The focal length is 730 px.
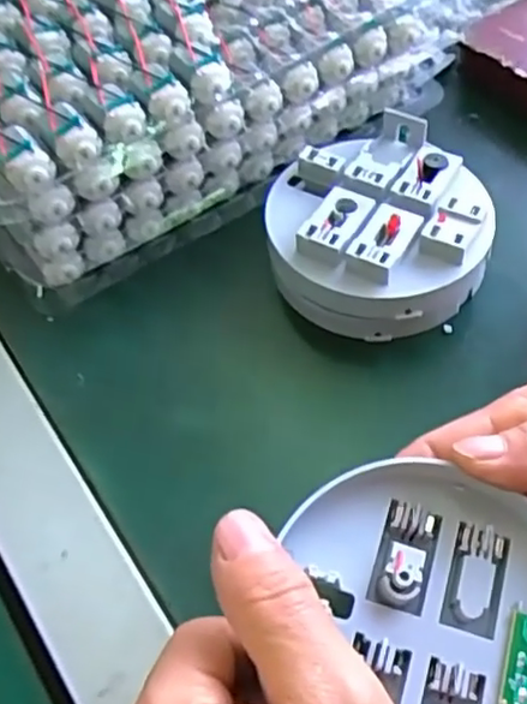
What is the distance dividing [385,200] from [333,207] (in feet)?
0.08

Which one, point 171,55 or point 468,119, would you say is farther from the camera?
point 468,119

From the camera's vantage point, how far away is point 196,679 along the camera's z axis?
19.2 cm

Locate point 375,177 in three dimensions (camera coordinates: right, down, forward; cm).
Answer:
(5.2, -8.0, 33.8)

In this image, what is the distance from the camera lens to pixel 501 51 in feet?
1.31

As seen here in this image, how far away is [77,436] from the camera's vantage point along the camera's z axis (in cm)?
32.4

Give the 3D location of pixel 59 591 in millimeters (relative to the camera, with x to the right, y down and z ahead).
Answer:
(-76, 91, 286)

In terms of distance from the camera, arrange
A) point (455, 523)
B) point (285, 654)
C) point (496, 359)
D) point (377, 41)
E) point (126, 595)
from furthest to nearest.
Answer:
point (377, 41)
point (496, 359)
point (126, 595)
point (455, 523)
point (285, 654)

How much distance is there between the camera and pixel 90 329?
0.36m

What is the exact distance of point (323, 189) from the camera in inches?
13.87

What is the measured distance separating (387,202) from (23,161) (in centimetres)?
15.4

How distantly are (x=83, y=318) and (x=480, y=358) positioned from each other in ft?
0.61

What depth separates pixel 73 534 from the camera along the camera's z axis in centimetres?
30.0

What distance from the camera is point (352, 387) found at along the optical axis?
0.33m

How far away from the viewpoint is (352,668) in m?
0.18

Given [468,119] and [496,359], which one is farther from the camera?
[468,119]

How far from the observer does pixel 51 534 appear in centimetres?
30.2

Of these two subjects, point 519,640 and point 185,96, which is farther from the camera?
point 185,96

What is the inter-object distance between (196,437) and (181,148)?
138mm

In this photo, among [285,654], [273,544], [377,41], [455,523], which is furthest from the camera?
[377,41]

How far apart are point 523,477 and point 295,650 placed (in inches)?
3.63

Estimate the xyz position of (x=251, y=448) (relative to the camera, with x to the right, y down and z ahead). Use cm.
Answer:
(-0.4, 4.2, 31.9)

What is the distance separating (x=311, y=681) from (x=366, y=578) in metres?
0.06
